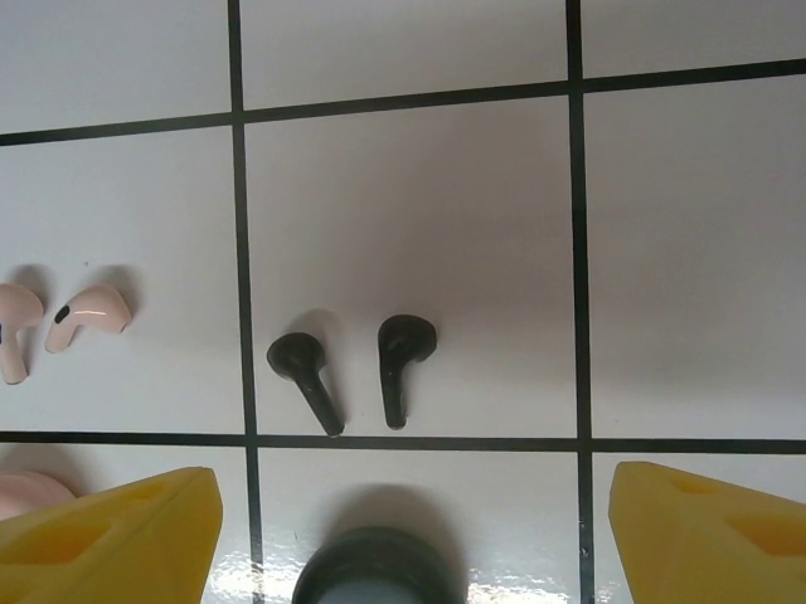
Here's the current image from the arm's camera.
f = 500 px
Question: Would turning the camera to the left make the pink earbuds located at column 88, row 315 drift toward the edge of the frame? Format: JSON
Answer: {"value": "no"}

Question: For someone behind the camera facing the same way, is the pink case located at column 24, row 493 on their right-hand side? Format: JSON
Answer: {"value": "no"}

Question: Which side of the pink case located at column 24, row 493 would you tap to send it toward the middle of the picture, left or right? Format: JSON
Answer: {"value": "left"}

